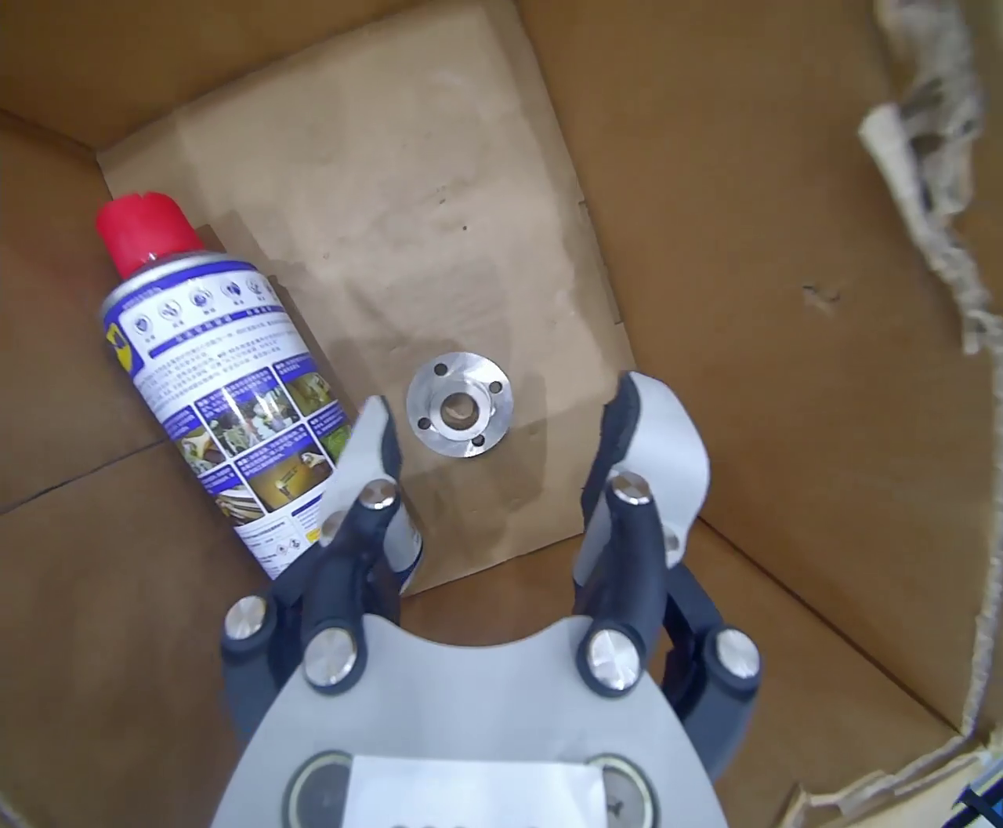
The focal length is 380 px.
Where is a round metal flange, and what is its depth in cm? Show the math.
Location: (458, 395)
Edge pixels: (406, 404), (512, 404)
Apparent size = 512 - 406 = 106 px
Physical size: about 5.6 cm
Distance = focal length * physical size / apparent size = 380 * 5.6 / 106 = 20.1 cm
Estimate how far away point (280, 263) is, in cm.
18.0
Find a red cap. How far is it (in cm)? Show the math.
Location: (144, 228)
Edge pixels: (105, 245), (183, 214)
Apparent size = sqrt((183 - 105)^2 + (245 - 214)^2) = 84 px
Physical size: about 3.1 cm
Distance = focal length * physical size / apparent size = 380 * 3.1 / 84 = 14.0 cm
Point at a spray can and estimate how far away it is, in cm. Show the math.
Location: (204, 337)
Edge pixels: (154, 414), (292, 324)
Apparent size = sqrt((292 - 154)^2 + (414 - 324)^2) = 165 px
Physical size: about 6.1 cm
Distance = focal length * physical size / apparent size = 380 * 6.1 / 165 = 14.0 cm
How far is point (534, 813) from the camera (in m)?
0.042
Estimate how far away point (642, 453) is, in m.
0.087
